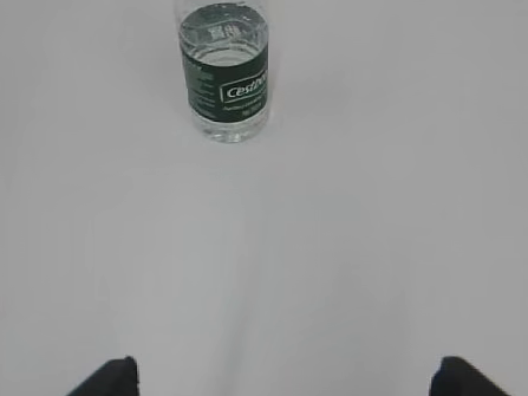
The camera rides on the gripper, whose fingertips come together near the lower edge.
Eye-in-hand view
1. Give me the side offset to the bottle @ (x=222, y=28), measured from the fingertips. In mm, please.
31 millimetres to the left
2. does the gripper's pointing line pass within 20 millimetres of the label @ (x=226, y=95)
no
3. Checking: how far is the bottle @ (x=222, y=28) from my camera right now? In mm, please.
366 millimetres
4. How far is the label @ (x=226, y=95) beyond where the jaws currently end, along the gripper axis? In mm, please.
312 millimetres
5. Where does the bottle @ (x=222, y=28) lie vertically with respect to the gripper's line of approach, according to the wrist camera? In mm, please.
52 millimetres up
